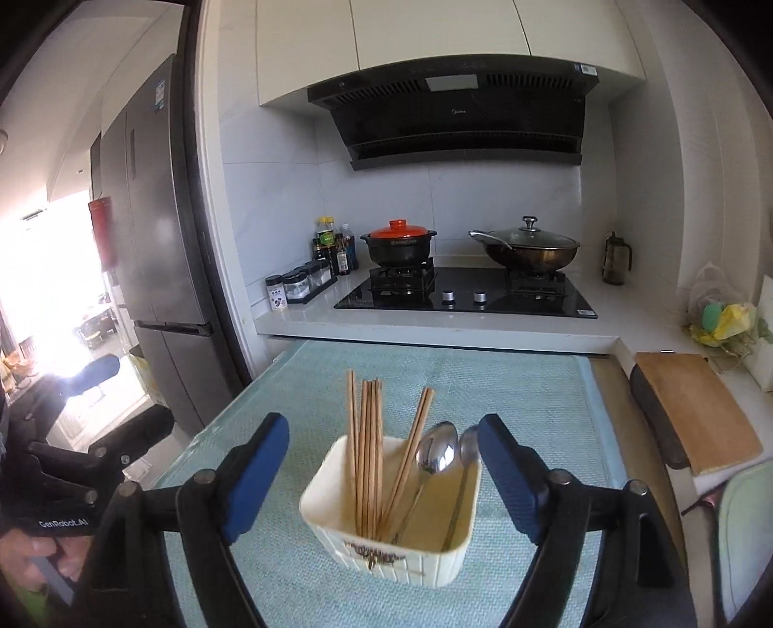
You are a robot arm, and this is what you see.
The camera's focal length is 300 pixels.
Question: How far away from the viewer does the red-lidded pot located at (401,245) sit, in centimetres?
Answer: I'd estimate 87.7 cm.

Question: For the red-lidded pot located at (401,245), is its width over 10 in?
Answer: no

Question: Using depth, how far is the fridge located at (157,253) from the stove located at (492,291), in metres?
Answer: They're about 1.199 m apart.

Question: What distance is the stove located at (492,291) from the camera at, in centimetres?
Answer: 86.2 cm or so.

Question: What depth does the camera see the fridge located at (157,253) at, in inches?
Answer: Close to 33.6 in.

